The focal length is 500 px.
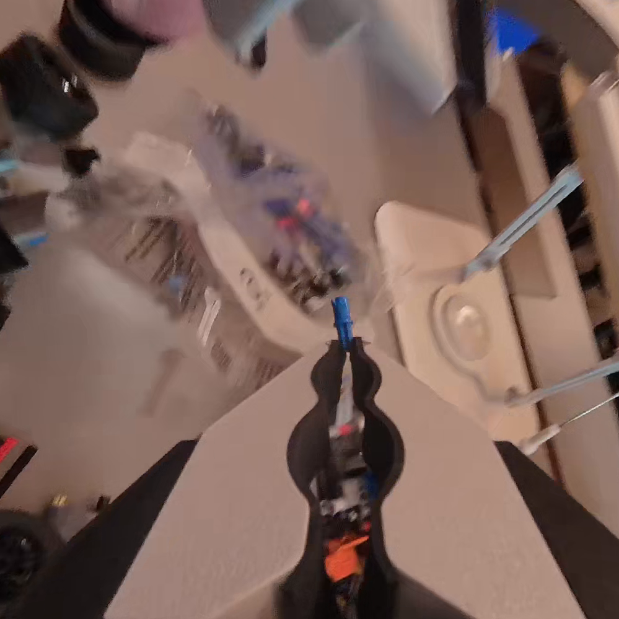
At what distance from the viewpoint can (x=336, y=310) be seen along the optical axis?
0.500 ft

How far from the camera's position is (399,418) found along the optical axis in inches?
3.81

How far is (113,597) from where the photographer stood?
6.3 centimetres

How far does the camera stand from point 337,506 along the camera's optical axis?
24.8 cm

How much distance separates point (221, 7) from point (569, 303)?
569mm

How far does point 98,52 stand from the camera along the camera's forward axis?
32.0 cm

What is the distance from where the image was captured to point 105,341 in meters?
0.269

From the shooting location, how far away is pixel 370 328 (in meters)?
0.385

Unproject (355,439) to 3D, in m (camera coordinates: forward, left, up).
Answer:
(0.274, -0.027, -0.077)

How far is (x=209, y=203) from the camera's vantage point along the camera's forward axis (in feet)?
0.995

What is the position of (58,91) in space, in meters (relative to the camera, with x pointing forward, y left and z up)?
(0.270, 0.117, 0.098)

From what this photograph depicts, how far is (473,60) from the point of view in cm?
13.4

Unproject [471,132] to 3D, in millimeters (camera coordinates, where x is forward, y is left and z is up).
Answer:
(595, -188, 191)
